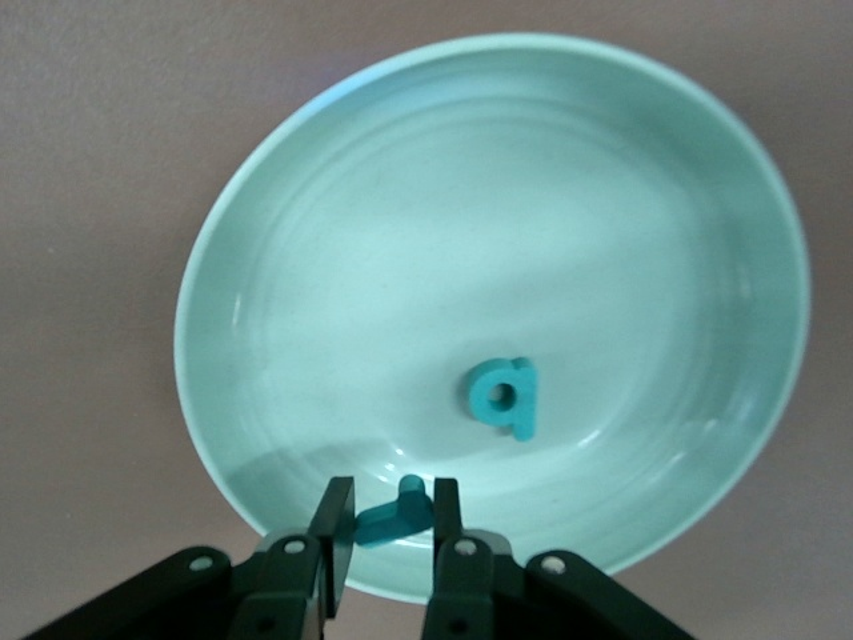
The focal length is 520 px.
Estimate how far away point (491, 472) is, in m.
0.20
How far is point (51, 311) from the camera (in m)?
0.17
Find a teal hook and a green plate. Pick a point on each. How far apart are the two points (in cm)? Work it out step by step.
Teal hook: pixel (389, 519), depth ≈ 15.0 cm
Green plate: pixel (400, 242), depth ≈ 16.6 cm
Difference across the image ≈ 8.3 cm
Depth difference = 16.6 − 15.0 = 1.6 cm
Distance = √(difference across the image² + depth difference²) = √(8.3² + 1.6²) = 8.5 cm
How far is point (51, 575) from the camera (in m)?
0.22
